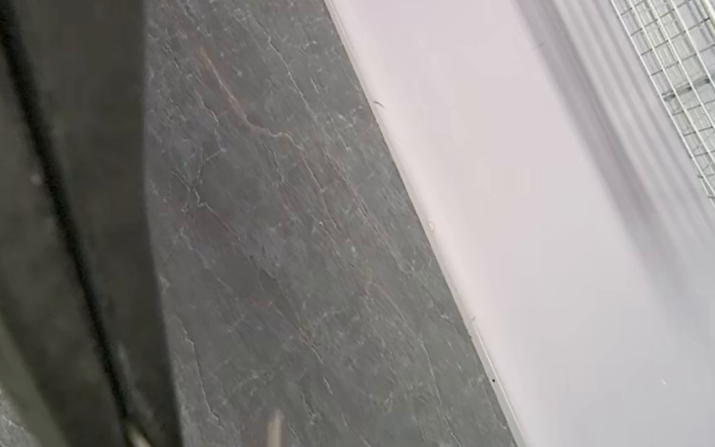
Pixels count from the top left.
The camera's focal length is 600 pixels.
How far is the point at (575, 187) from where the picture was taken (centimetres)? 57.8 cm.
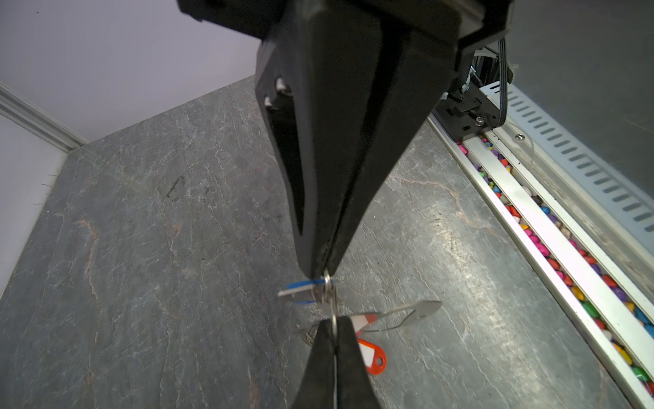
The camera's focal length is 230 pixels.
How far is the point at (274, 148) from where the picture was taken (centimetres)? 9.9 cm.
